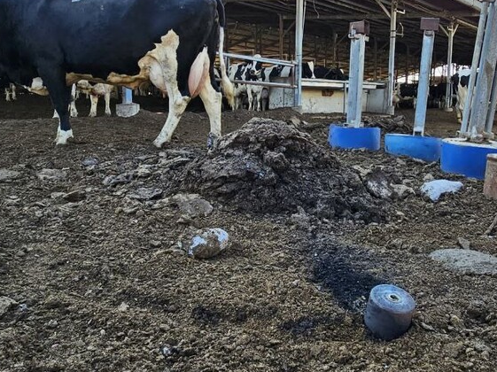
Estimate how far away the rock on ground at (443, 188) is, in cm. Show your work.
Edge pixels: (424, 195), (457, 181)
Actual size ~ 31.1 cm
Apparent size = sqrt((457 - 424)**2 + (195 - 181)**2) = 36 px
Focal length ~ 450 px
Depth = focal length * actual size / apparent size = 450 * 31.1 / 36 = 388.8 cm
